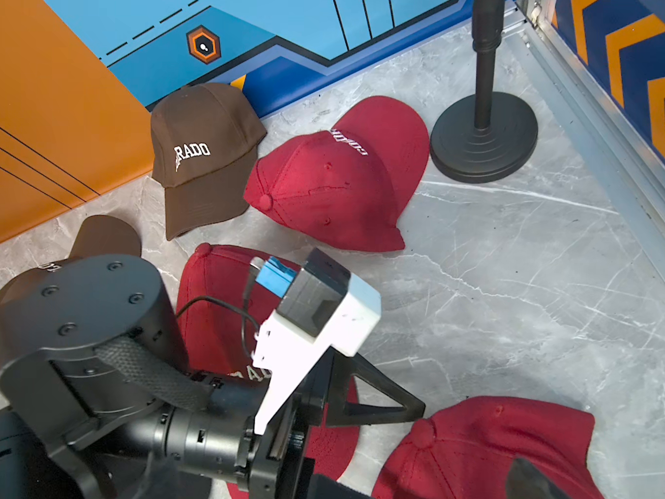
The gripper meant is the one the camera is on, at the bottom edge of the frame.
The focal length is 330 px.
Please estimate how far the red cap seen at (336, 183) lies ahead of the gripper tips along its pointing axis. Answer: 10.6in
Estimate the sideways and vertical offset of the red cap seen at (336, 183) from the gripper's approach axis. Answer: Left 0.3in / up 1.2in
